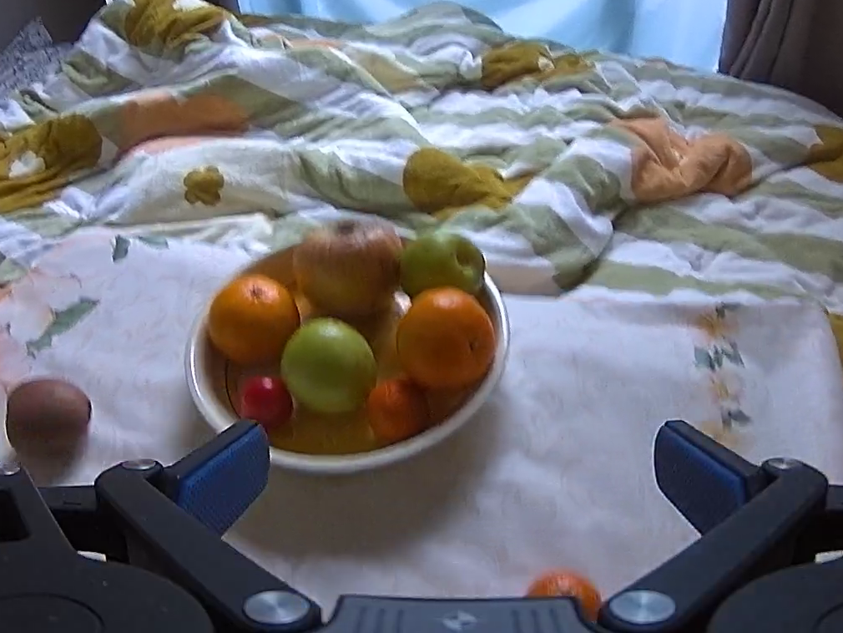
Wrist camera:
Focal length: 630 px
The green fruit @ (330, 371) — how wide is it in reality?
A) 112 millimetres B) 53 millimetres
B
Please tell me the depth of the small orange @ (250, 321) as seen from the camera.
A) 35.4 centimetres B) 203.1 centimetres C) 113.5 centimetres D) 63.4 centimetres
A
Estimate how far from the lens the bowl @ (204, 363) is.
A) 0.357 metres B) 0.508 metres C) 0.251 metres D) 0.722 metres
A
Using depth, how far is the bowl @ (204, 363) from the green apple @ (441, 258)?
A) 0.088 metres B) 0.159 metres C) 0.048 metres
B
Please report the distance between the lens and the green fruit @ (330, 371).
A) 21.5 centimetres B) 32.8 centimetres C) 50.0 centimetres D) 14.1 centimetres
B
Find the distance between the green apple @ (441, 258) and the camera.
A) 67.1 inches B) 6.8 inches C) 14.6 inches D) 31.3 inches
C
